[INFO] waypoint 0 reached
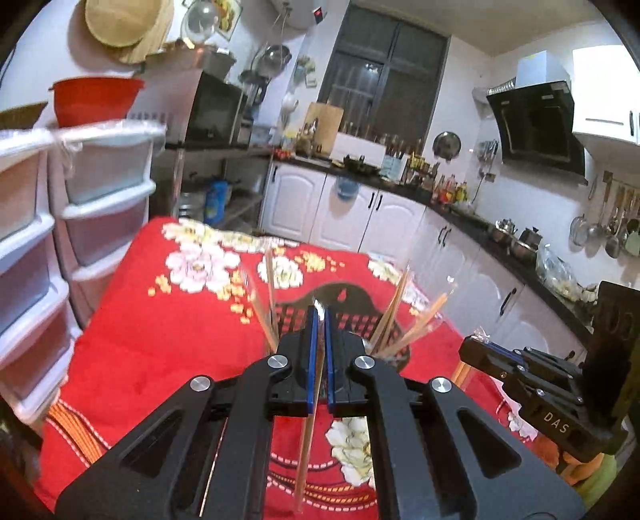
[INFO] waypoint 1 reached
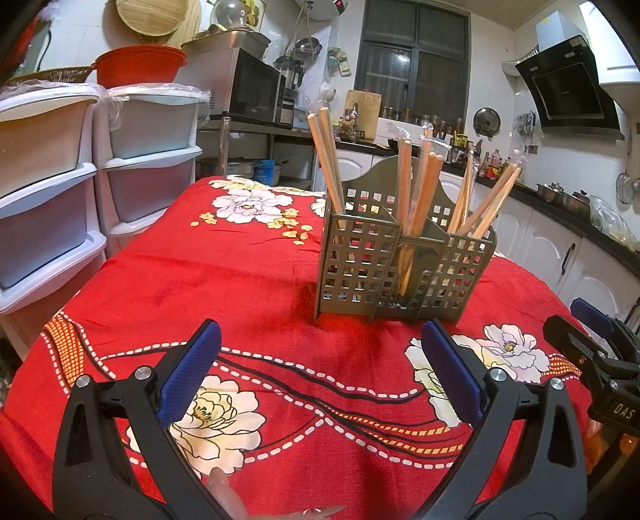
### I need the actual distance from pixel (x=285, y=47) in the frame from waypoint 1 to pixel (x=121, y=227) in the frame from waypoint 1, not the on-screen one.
6.1 ft

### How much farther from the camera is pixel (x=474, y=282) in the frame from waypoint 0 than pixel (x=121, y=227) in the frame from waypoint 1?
1.9 ft

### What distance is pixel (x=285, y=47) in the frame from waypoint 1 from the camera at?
4.7 ft

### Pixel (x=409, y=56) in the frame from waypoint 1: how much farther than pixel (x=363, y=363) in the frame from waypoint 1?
5.2 ft

